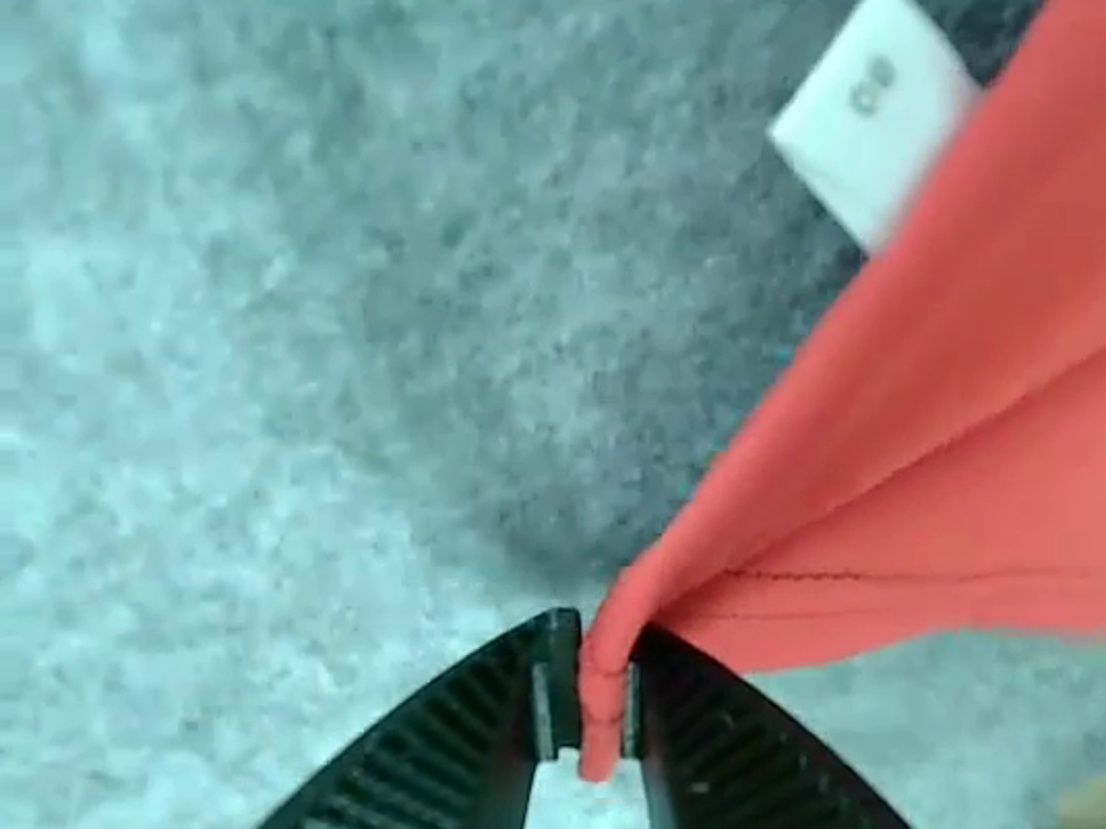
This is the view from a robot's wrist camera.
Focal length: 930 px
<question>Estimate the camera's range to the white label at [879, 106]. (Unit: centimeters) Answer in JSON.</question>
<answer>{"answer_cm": 10}</answer>
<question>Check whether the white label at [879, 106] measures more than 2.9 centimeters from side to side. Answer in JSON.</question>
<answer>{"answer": false}</answer>
